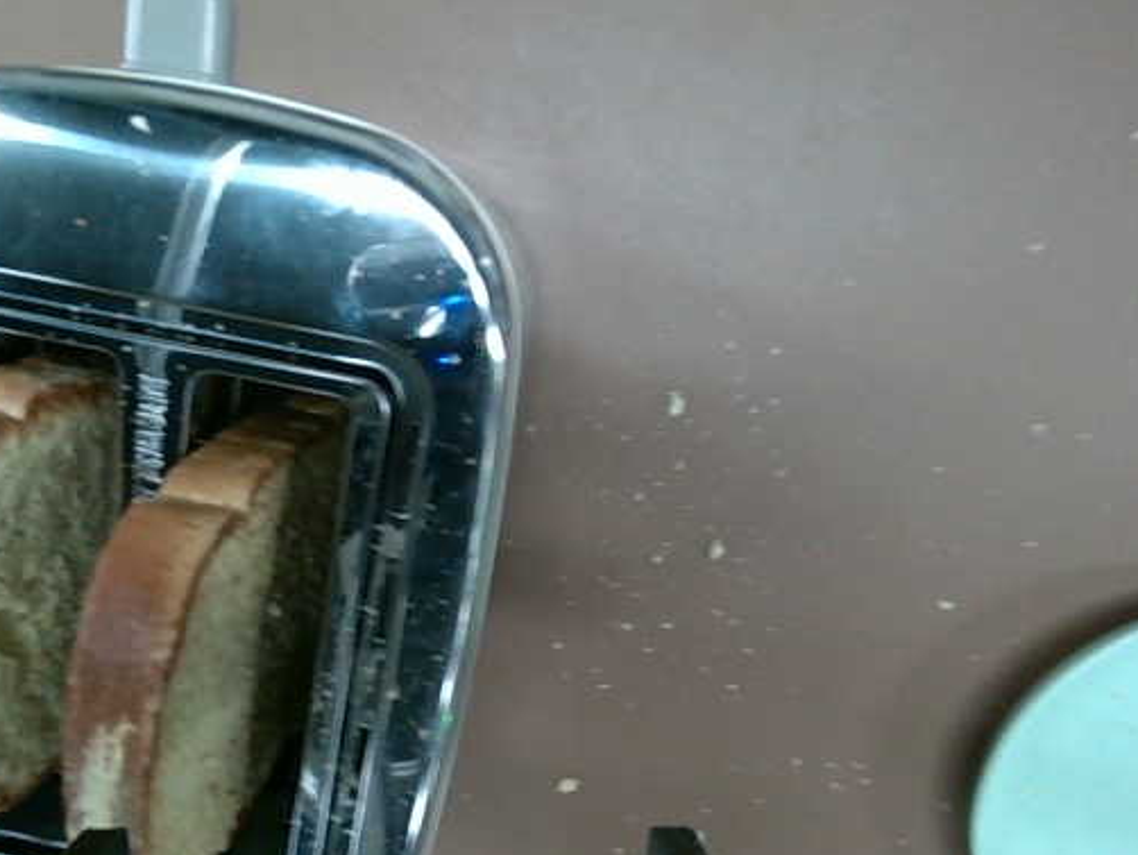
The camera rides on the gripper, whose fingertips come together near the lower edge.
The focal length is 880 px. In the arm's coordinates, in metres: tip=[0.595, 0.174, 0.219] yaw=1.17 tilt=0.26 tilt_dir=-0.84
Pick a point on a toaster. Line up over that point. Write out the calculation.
Toaster: at (216, 241)
Going straight down, the gripper lands at: (423, 721)
Offset right in the picture ≈ -0.039 m
Offset up in the picture ≈ 0.107 m
Picture right, in the arm's axes = (cos(yaw), sin(yaw)) = (cos(1.17), sin(1.17)) = (0.390, 0.921)
Picture up, in the arm's axes = (-sin(yaw), cos(yaw)) = (-0.921, 0.390)
Move = offset right × picture right + offset up × picture up = -0.039 × (0.390, 0.921) + 0.107 × (-0.921, 0.390) = (-0.114, 0.006) m
Target = tip + move = (0.595, 0.174) + (-0.114, 0.006) = (0.481, 0.180) m
Distance to move = √((-0.114)² + 0.006²) = 0.114 m
Already lined up (within 0.02 m)? 0.114 ≥ 0.02, so no
